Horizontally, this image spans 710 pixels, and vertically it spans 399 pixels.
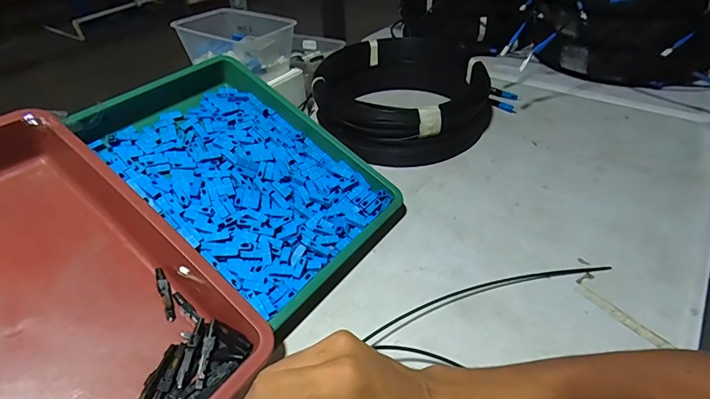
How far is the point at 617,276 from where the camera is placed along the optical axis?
42.5 cm

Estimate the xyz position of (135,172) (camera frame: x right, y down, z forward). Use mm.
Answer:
(-237, -29, 456)

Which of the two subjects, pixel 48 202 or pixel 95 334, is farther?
pixel 48 202

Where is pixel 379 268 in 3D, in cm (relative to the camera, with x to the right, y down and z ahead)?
(2.7, 7.5, 46.0)

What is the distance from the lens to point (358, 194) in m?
0.50

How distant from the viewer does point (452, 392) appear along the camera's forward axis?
26.2cm

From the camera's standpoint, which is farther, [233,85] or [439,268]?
[233,85]

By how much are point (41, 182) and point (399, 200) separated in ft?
1.24

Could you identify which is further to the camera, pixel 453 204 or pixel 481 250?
pixel 453 204

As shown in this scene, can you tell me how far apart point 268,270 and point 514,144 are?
410 mm

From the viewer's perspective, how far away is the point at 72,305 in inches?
14.74

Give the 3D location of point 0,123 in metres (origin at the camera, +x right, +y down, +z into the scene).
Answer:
(-0.341, -0.073, 0.407)

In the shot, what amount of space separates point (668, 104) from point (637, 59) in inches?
4.02

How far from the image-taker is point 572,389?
26.7 centimetres

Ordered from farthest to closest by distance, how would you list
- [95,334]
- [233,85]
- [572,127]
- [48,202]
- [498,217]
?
[572,127] > [233,85] > [498,217] > [48,202] > [95,334]

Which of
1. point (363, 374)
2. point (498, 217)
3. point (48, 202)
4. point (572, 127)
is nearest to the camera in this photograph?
point (363, 374)

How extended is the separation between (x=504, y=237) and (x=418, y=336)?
0.17 metres

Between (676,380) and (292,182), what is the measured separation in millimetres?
387

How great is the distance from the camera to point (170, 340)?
0.37 metres

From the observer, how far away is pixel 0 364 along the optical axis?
0.33 meters

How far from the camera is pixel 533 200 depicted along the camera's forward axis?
1.738 feet

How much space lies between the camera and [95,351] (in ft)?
1.18

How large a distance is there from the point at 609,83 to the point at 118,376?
855 millimetres
